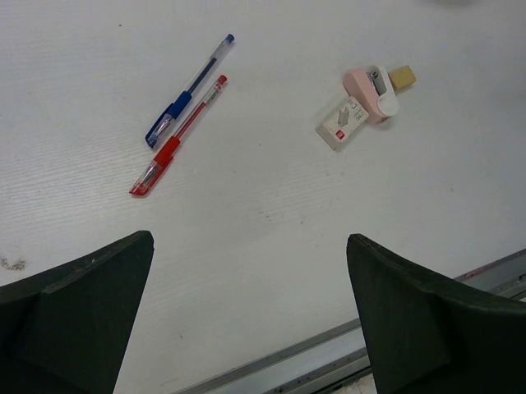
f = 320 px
If someone said the white eraser is to the right of the red pen at pixel (x=163, y=158) in this photo, would they be wrong?
=> no
Exchanging the white eraser with the blue pen at pixel (x=174, y=110), does the white eraser travel toward the image's left or right side?
=> left
Which word, left or right, makes 'the red pen at pixel (x=163, y=158) is not to the ___ of the gripper' false from the camera's view?
=> left
Imagine wiping the image blank with a sideways stroke beginning at the right border. Does the blue pen at pixel (x=174, y=110) vanish ahead of the centre point?
=> no
